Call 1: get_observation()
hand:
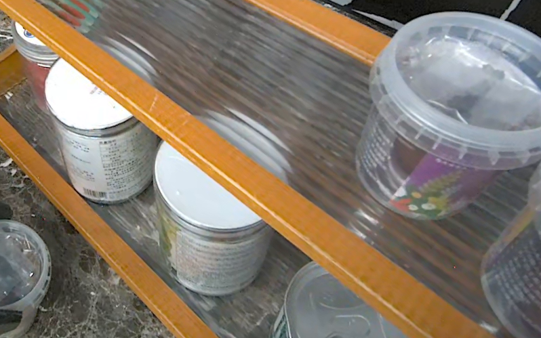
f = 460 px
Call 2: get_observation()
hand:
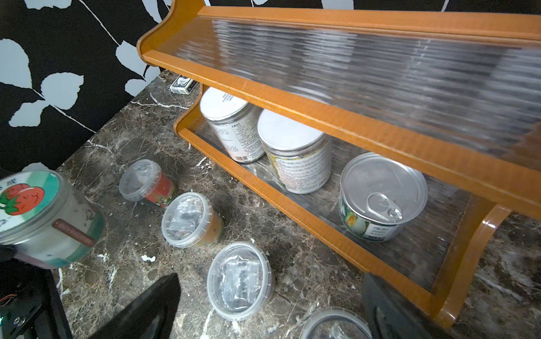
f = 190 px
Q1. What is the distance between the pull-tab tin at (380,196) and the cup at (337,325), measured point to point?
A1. 0.113 m

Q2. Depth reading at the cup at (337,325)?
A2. 0.159 m

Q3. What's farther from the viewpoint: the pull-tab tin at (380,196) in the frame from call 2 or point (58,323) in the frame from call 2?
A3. point (58,323) in the frame from call 2

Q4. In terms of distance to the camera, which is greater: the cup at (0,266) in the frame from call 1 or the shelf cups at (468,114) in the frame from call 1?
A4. the cup

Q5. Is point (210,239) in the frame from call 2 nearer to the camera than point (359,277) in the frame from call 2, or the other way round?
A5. point (359,277) in the frame from call 2

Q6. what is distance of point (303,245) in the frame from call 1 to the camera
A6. 0.230 m

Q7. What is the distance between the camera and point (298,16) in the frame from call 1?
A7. 0.314 m

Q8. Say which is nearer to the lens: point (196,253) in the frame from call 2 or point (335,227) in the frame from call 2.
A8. point (335,227) in the frame from call 2

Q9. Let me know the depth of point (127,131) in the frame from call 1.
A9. 0.316 m

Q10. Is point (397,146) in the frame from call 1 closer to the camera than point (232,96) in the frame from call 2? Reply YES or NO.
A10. YES

